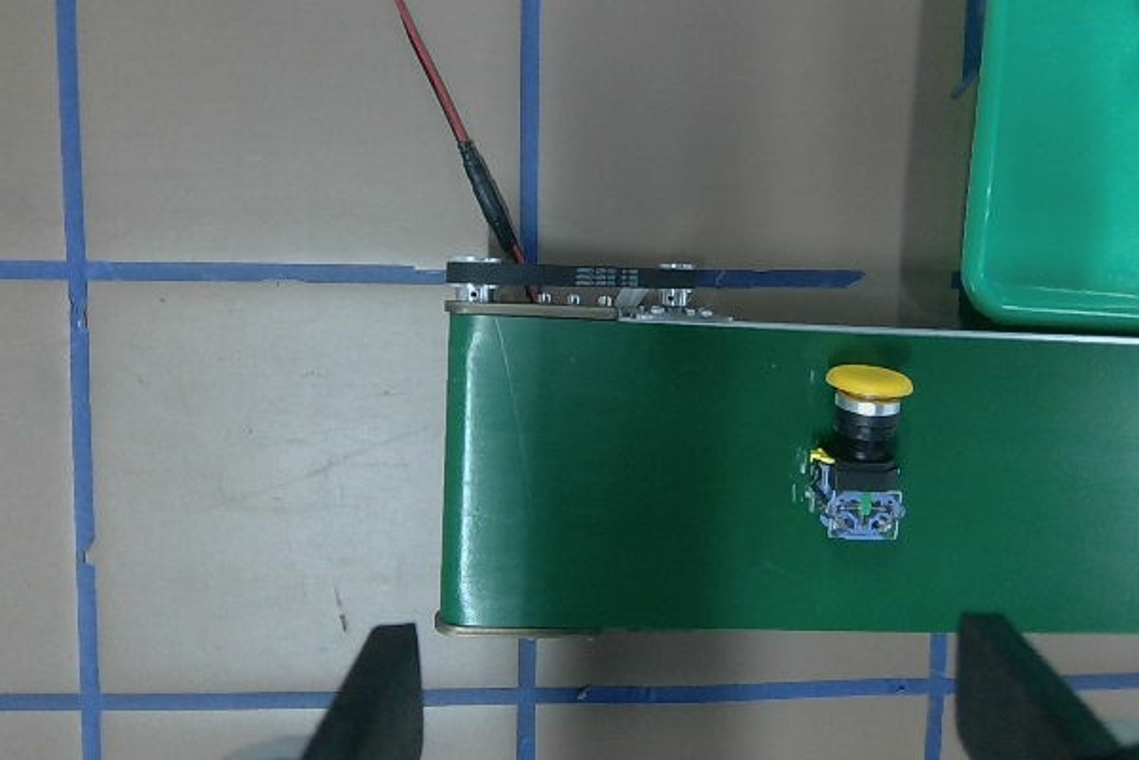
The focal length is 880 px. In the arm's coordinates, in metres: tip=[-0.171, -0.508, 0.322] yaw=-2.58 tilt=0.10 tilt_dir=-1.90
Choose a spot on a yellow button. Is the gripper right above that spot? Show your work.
Yellow button: at (858, 380)
Spot straight below the gripper: (600, 419)
Error right in the picture: about 0.122 m
Error up in the picture: about 0.015 m
Picture right, in the arm's axes = (cos(yaw), sin(yaw)) = (cos(-2.58), sin(-2.58)) = (-0.846, -0.533)
Picture up, in the arm's axes = (-sin(yaw), cos(yaw)) = (0.533, -0.846)
Move = error right * picture right + error up * picture up = 0.122 * (-0.846, -0.533) + 0.015 * (0.533, -0.846) = (-0.095, -0.078) m
Goal = tip + move = (-0.171, -0.508) + (-0.095, -0.078) = (-0.266, -0.586) m
Length of the move = sqrt((-0.095)^2 + (-0.078)^2) = 0.123 m
Lined up (within 0.02 m)? 0.123 >= 0.02, so no
